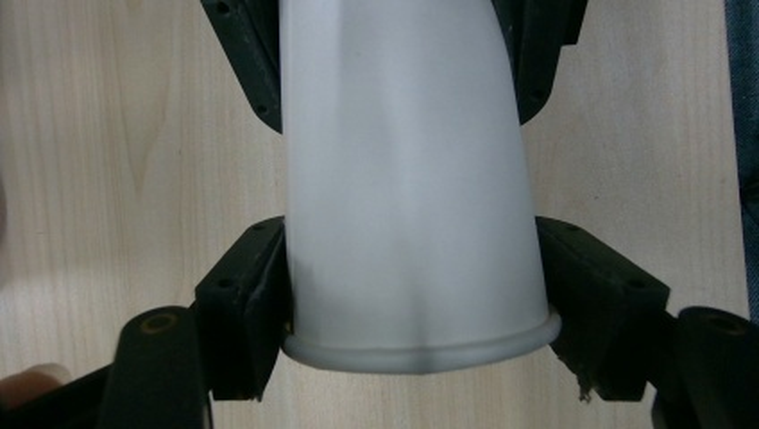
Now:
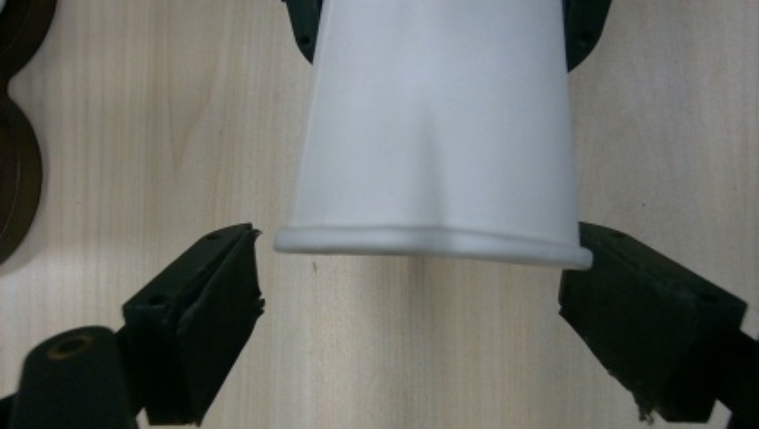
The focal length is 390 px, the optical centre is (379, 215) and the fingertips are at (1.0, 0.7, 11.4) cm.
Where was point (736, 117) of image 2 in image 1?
[678, 107]
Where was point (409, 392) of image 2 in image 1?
[385, 392]
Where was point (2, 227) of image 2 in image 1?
out of view
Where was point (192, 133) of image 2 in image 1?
[151, 154]
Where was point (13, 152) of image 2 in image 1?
out of view
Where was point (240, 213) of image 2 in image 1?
[208, 232]
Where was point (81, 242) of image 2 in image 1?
[48, 271]
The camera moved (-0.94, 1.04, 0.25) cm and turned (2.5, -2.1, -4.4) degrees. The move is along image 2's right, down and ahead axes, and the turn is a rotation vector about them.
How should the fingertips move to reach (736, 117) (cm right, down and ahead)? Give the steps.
Same point in image 1: (678, 107)
Lens distortion: small
Without the rotation = (678, 107) rotated by (-2.5, 2.1, 4.4) degrees = (705, 146)
Disparity in x = 705 − 736 = -31 px
Pixels from centre = 705 − 379 = 326 px
Depth = (focal length × move right − pixels from centre × move ahead) ÷ disparity = (390 × (-0.94) − 326 × 0.25) ÷ (-31) = (-366.6 − 81.5) ÷ (-31) = -448.1 ÷ (-31) = 14.5 cm
Right of the camera = (x − centre x) × depth ÷ focal length = (736 − 379) × 14.5 ÷ 390 = 13.3 cm
Down from the camera = (y − centre y) × depth ÷ focal length = (117 − 215) × 14.5 ÷ 390 = -3.6 cm
Offset = (right, down, depth) − fingertips = (13.3, -3.6, 14.5) − (1.0, 0.7, 11.4) = (12.3, -4.3, 3.1) cm
Would the fingertips close on that exact spot? no
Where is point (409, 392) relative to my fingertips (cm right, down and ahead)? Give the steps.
Same point in image 1: (385, 392)
Lens distortion: small
Without the rotation = (385, 392) rotated by (-2.5, 2.1, 4.4) degrees = (385, 414)
Disparity in x = 385 − 409 = -24 px
Pixels from centre = 385 − 379 = 6 px
Depth = (focal length × move right − pixels from centre × move ahead) ÷ disparity = (390 × (-0.94) − 6 × 0.25) ÷ (-24) = (-366.6 − 1.5) ÷ (-24) = -368.1 ÷ (-24) = 15.3 cm
Right of the camera = (x − centre x) × depth ÷ focal length = (409 − 379) × 15.3 ÷ 390 = 1.2 cm
Down from the camera = (y − centre y) × depth ÷ focal length = (392 − 215) × 15.3 ÷ 390 = 6.9 cm
Offset = (right, down, depth) − fingertips = (1.2, 6.9, 15.3) − (1.0, 0.7, 11.4) = (0.2, 6.2, 3.9) cm
Would the fingertips close on that exact spot? no
